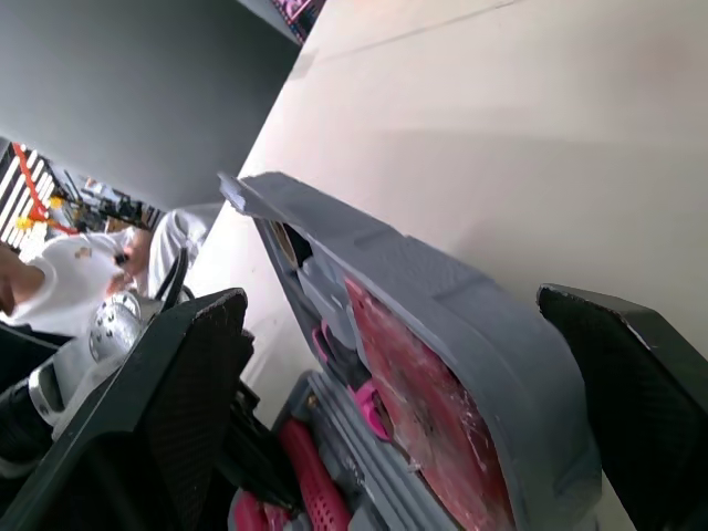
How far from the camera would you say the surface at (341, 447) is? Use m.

about 0.226 m

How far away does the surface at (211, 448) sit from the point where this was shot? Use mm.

about 76 mm

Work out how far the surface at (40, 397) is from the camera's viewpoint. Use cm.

about 27.9 cm

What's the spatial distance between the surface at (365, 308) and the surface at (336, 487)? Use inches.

about 6.2 in

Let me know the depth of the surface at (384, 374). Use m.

about 0.116 m

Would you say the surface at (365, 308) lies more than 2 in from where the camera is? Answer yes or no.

yes

